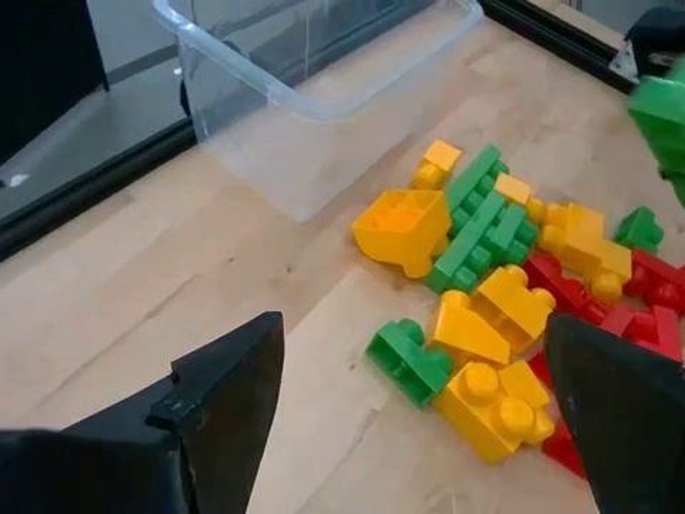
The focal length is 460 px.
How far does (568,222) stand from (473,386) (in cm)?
23.5

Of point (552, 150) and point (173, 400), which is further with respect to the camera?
point (552, 150)

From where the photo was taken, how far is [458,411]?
0.333 meters

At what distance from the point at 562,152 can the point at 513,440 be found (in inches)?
15.80

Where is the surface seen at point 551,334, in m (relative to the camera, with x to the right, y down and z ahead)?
(0.046, 0.017, 0.099)

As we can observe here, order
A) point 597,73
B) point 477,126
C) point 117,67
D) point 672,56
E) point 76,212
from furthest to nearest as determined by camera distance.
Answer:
1. point 117,67
2. point 597,73
3. point 477,126
4. point 76,212
5. point 672,56

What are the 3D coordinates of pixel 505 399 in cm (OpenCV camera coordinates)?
(11.6, 10.1, 32.3)

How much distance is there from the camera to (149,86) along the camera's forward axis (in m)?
1.795

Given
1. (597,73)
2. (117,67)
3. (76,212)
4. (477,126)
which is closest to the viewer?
(76,212)

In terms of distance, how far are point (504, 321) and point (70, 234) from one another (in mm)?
374

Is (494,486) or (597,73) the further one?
(597,73)

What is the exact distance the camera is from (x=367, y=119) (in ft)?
1.254

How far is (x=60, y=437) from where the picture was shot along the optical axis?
4.3cm

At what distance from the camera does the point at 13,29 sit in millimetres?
1328

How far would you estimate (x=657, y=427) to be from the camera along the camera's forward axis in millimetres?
67

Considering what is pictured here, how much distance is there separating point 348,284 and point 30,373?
247 millimetres

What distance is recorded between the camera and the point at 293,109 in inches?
12.20

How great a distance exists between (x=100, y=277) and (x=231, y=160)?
154mm

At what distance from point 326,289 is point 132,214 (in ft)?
0.608

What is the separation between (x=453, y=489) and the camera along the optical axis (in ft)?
1.072

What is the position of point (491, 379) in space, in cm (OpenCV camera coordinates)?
(10.5, 8.6, 32.1)

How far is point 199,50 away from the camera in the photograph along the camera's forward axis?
334mm
